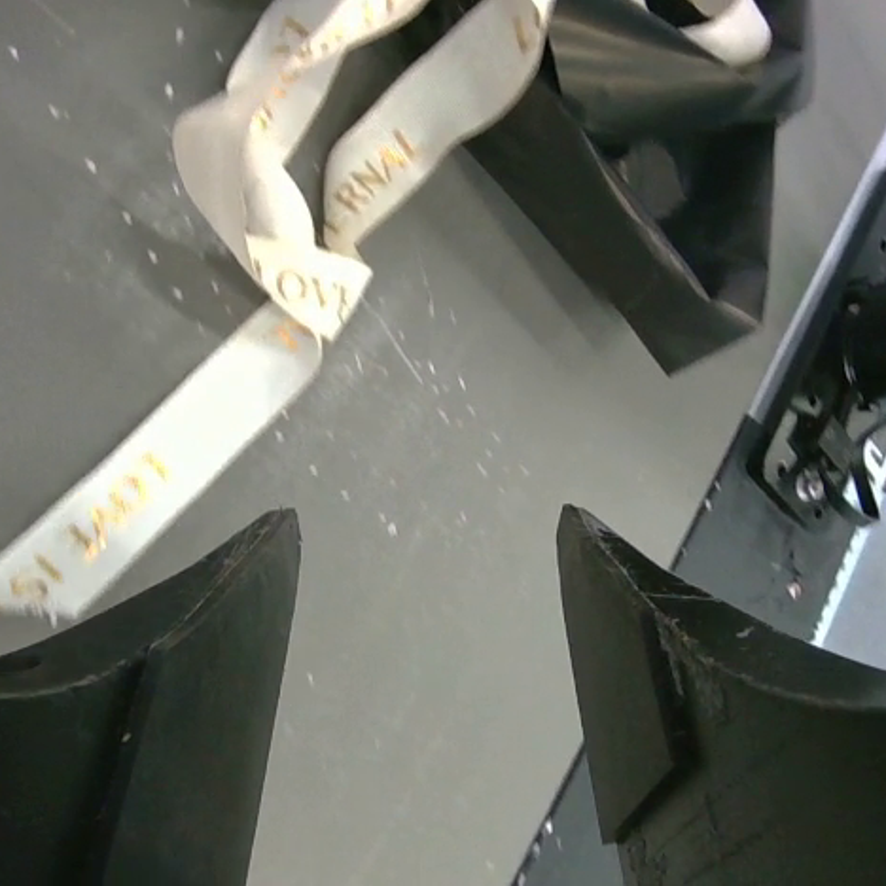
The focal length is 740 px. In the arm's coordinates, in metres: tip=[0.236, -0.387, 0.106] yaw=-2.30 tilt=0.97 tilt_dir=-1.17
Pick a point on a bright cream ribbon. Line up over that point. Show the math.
Bright cream ribbon: at (235, 139)
Where the gripper would land: (272, 489)
Gap right in the image ≈ -0.028 m
Gap up in the image ≈ 0.084 m
Image right, in the arm's axes = (cos(yaw), sin(yaw)) = (cos(-2.30), sin(-2.30)) = (-0.666, -0.746)
Image up, in the arm's axes = (-sin(yaw), cos(yaw)) = (0.746, -0.666)
Move = gap right × image right + gap up × image up = -0.028 × (-0.666, -0.746) + 0.084 × (0.746, -0.666) = (0.081, -0.035) m
Goal = tip + move = (0.236, -0.387) + (0.081, -0.035) = (0.317, -0.422) m
Distance to move = √(0.081² + (-0.035)²) = 0.088 m
Already lined up (within 0.02 m)? 0.088 ≥ 0.02, so no
